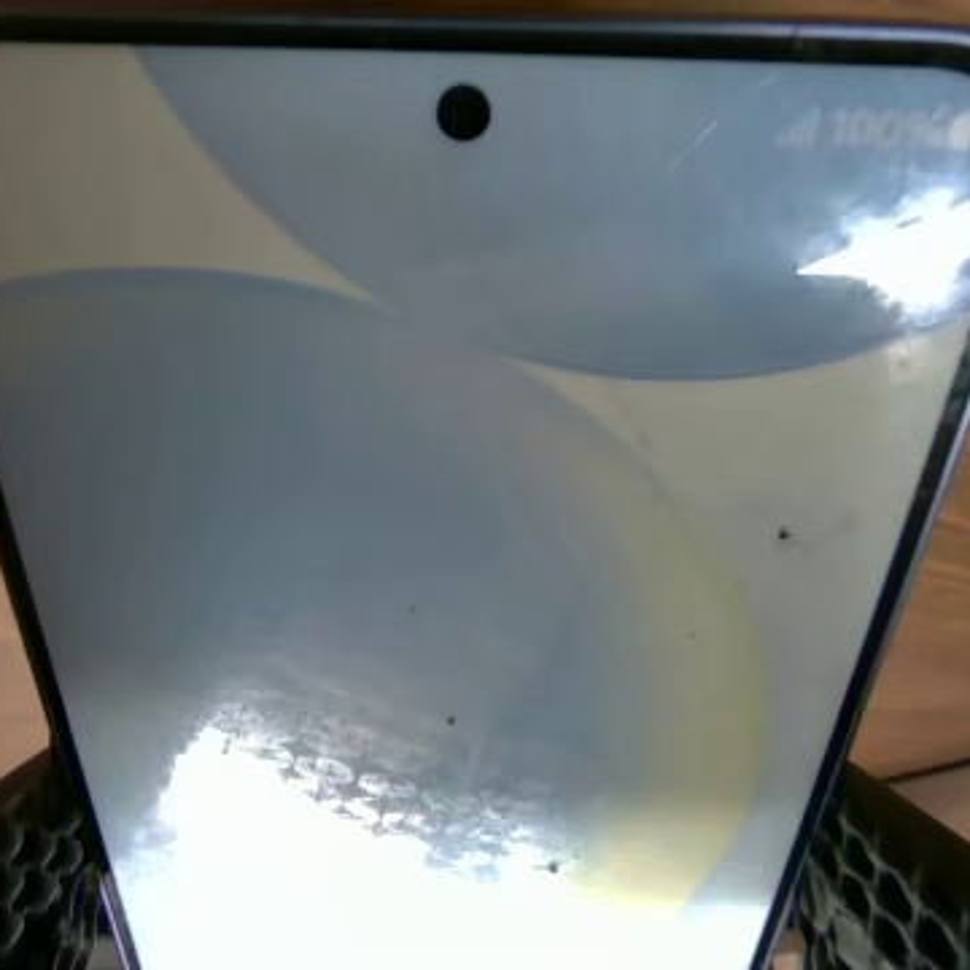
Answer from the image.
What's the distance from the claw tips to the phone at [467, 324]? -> 5.6 centimetres
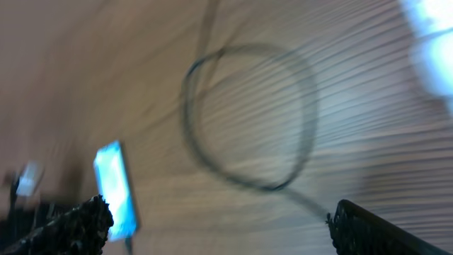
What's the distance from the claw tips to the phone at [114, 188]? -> 37.7 centimetres
